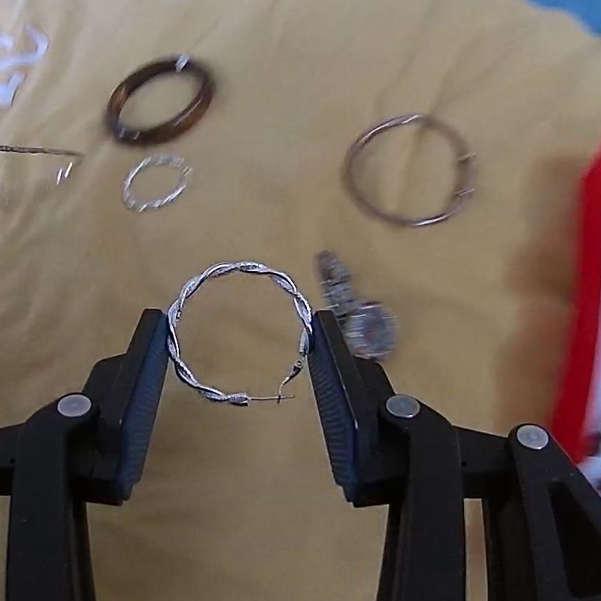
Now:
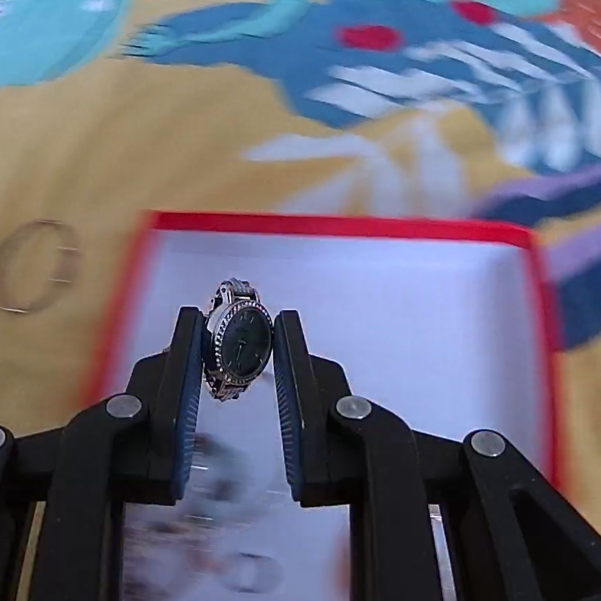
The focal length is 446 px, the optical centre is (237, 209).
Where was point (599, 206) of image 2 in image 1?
out of view
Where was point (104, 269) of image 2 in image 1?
[516, 189]
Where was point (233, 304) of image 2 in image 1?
moved
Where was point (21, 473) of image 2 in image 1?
on the gripper
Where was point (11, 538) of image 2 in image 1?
on the gripper
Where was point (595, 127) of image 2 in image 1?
out of view
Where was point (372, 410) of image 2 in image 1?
on the gripper
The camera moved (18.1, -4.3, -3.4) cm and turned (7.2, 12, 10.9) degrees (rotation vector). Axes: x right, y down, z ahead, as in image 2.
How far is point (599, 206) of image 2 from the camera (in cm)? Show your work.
Match in image 1: out of view, so can't triangulate
Estimated depth ≈ 22.6 cm
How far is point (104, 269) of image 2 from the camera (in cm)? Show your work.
Match in image 1: (516, 189)
Lens distortion: too large to triangulate
Estimated depth ≈ 26.2 cm
